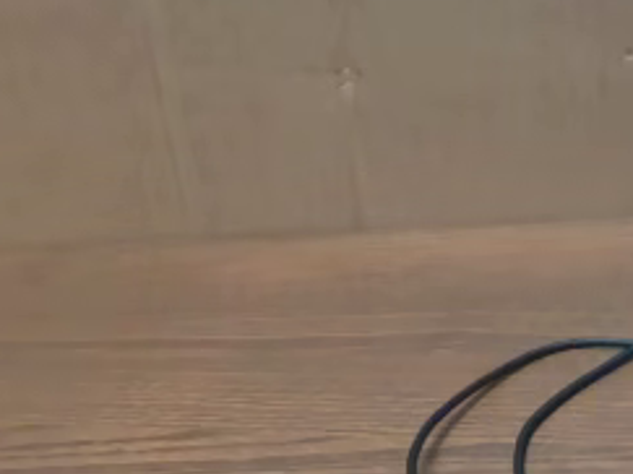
Compare the depth of point (x=360, y=470) and point (x=212, y=287). Which is farther?

point (x=212, y=287)

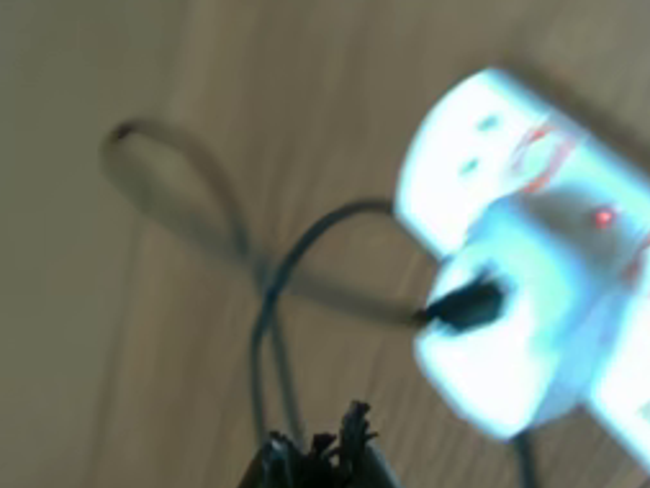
Compare the depth of point (x=335, y=83) and point (x=119, y=270). Which is farther?

point (x=119, y=270)

